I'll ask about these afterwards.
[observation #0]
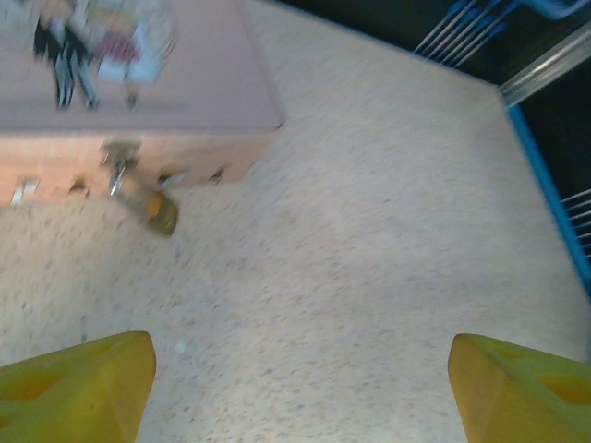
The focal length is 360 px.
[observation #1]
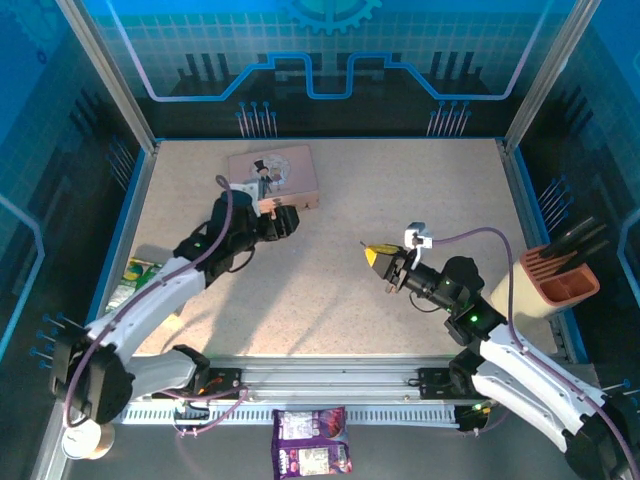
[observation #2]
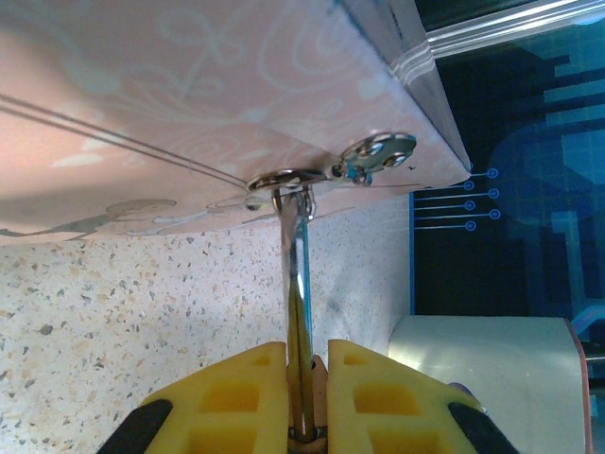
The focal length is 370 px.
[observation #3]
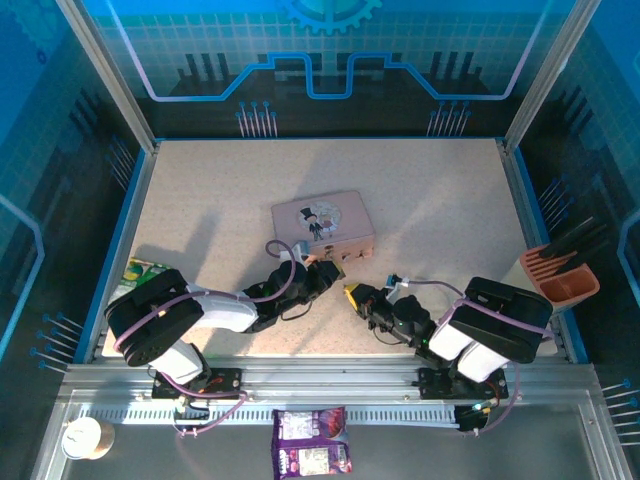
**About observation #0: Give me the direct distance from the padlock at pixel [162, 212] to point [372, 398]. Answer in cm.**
around 24.4 centimeters

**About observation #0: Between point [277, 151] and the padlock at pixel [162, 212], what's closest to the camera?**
the padlock at pixel [162, 212]

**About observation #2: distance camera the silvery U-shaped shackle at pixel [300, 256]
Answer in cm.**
around 7.4 centimeters

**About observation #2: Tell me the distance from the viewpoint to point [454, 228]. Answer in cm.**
around 65.4 centimeters

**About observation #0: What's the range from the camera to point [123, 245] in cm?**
around 27.2 centimeters

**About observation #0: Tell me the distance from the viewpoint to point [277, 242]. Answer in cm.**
around 33.9 centimeters

